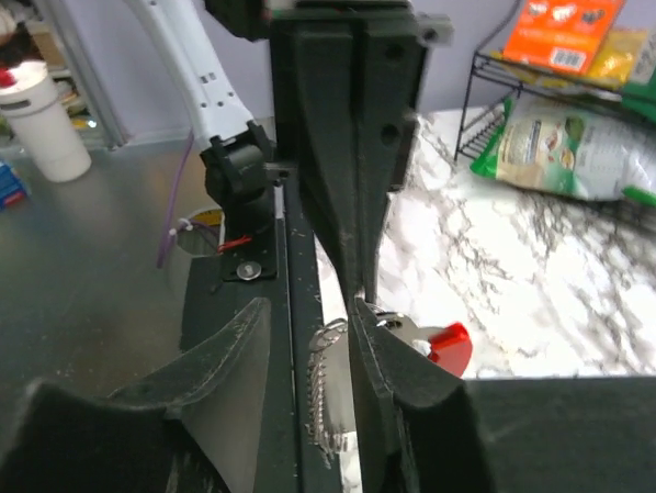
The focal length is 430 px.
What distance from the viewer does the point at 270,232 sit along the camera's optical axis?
585mm

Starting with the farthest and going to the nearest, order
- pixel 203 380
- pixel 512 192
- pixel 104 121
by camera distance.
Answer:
1. pixel 104 121
2. pixel 512 192
3. pixel 203 380

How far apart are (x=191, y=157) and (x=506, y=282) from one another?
1.750 ft

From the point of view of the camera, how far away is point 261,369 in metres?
0.12

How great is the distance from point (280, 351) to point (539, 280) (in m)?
0.31

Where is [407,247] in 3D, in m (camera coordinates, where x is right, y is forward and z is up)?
(0.103, 0.560, -0.001)

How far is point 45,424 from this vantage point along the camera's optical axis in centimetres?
3.5

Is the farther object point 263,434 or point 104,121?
point 104,121

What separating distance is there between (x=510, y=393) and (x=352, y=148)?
0.16 meters

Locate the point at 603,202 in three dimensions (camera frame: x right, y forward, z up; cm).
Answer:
(37.9, 58.8, 6.0)

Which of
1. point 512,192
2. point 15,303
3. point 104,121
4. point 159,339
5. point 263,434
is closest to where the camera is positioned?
point 263,434

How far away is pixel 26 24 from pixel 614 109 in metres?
2.26

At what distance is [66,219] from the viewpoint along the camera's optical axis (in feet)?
2.10

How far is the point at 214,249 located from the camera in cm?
57.8

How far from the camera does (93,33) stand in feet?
2.16

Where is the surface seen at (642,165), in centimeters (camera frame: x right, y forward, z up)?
(37.1, 50.5, 9.6)

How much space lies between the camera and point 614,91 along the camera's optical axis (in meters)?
0.47

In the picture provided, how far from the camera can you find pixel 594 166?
1.759 feet

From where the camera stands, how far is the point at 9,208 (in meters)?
0.67

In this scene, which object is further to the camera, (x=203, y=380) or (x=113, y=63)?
(x=113, y=63)

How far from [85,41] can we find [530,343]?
0.76 metres

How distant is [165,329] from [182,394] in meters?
0.46
